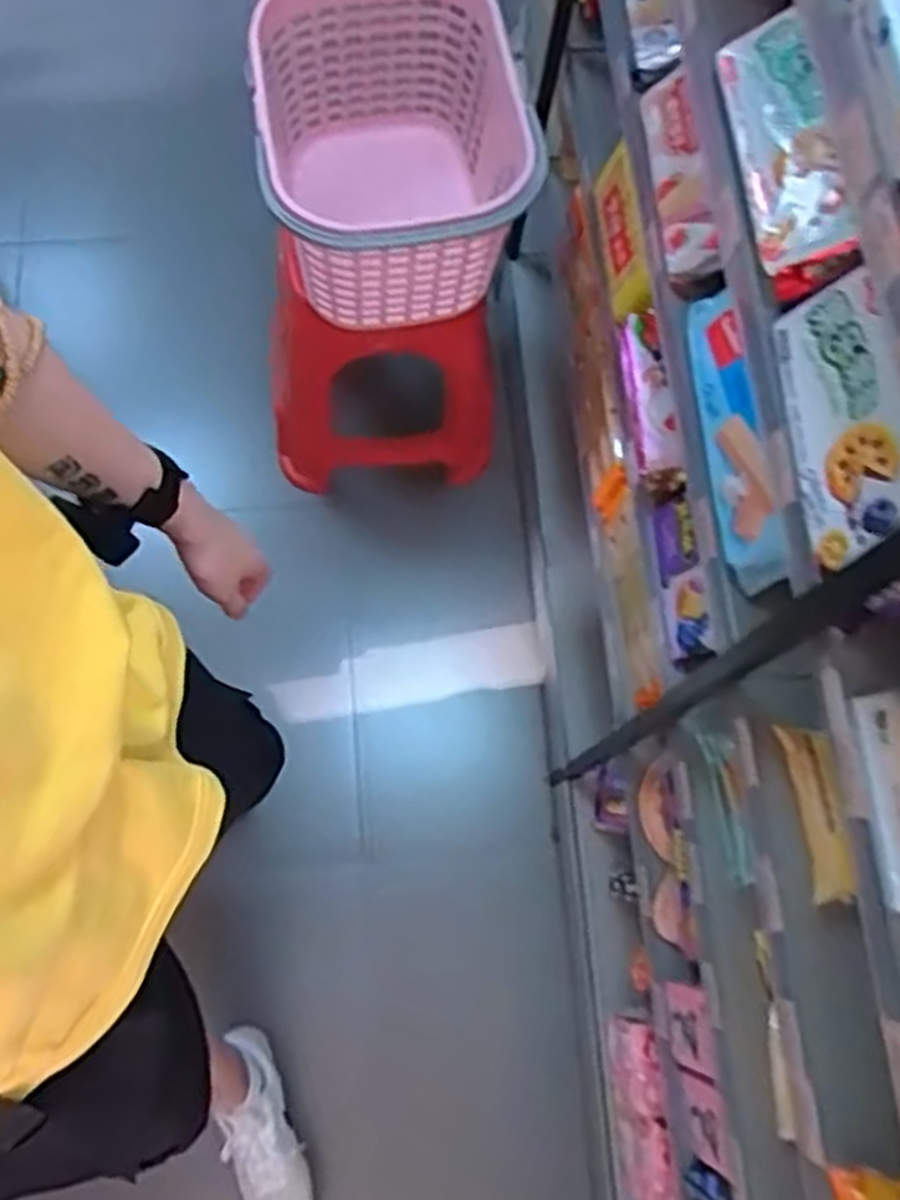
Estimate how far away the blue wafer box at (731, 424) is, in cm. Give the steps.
Endpoints: (700, 300), (763, 592)
True size ≈ 26.5 cm
Size in the image = sqrt((763 - 700)^2 + (592 - 300)^2) = 299 px
Focal length ≈ 960 px
Depth = focal length * true size / size in the image = 960 * 26.5 / 299 = 85.1 cm
